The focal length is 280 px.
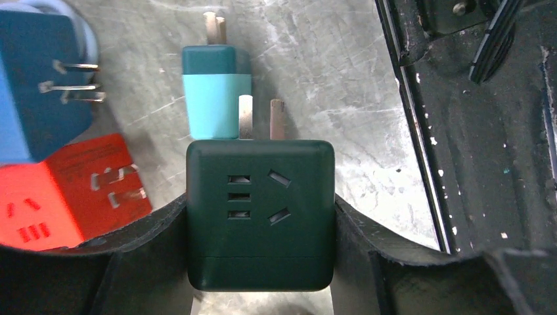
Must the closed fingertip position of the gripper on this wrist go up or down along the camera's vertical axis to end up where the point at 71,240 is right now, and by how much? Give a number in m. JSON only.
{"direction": "down", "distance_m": 0.023}

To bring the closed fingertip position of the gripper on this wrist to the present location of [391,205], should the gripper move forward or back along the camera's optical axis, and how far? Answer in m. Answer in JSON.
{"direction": "forward", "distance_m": 0.032}

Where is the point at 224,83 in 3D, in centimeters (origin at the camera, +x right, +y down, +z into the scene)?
(-2.4, -3.5, 13.1)

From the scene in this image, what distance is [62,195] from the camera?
0.136 m

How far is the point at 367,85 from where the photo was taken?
0.164 meters

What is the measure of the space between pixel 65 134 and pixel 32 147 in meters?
0.024

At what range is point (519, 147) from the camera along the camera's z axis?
162 mm

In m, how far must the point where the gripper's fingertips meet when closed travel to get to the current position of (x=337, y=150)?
0.055

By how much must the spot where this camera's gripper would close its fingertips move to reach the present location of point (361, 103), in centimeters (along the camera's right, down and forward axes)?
(5.5, -5.0, 1.7)

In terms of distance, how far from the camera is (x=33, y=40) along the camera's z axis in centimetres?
11.8

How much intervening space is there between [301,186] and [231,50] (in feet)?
0.236

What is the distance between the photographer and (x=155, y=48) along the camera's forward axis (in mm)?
171

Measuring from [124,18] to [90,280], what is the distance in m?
0.166

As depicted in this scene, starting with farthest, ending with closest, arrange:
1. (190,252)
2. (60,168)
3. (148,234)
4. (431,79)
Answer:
(431,79) → (60,168) → (190,252) → (148,234)

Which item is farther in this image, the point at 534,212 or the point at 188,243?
the point at 534,212

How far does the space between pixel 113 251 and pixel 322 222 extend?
69 millimetres

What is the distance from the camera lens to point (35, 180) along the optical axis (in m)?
0.134

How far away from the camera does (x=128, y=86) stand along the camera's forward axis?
179mm

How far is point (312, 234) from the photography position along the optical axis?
0.349ft

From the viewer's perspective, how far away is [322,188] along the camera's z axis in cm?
10.6

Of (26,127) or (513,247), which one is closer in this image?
(26,127)

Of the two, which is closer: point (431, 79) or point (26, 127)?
point (26, 127)

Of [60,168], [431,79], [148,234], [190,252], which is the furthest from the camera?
[431,79]

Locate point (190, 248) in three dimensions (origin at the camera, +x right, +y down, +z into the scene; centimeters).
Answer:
(-3.3, 3.4, 10.9)

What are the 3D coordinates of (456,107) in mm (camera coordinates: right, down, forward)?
(103, -29, 161)

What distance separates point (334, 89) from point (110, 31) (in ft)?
0.461
